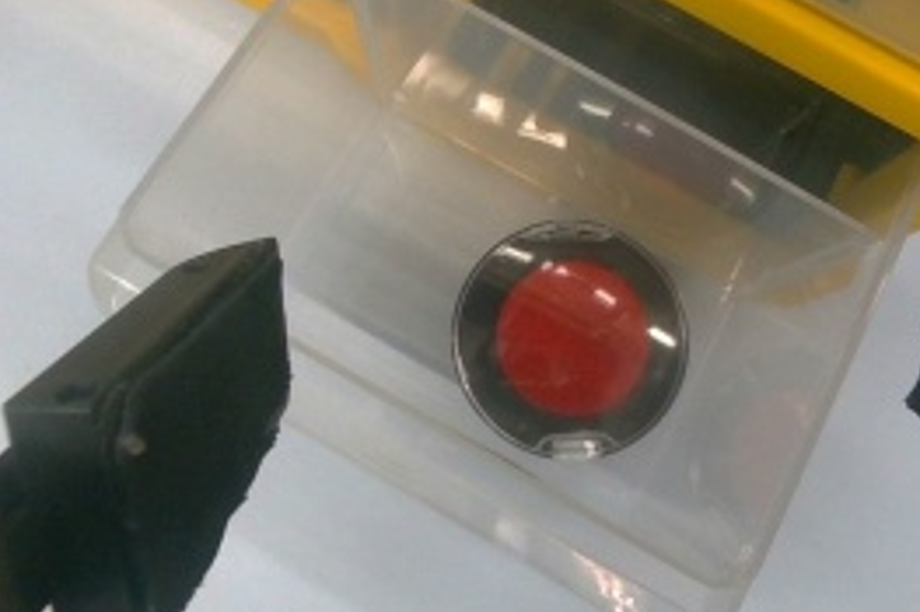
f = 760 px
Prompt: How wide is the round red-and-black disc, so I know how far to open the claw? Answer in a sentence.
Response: Side to side, the width of the round red-and-black disc is about 2.3 in.

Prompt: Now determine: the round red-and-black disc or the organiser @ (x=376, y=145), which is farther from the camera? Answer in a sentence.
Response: Seen from the camera, of the round red-and-black disc and the organiser @ (x=376, y=145) the further one is the organiser.

